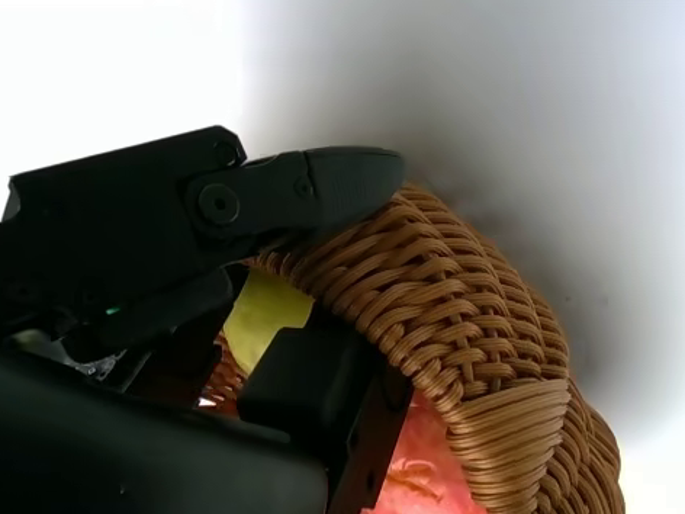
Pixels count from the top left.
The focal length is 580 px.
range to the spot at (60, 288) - 72 mm
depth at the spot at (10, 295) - 68 mm
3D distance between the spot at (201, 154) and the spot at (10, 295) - 33 mm
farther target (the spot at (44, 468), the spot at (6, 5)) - the spot at (6, 5)
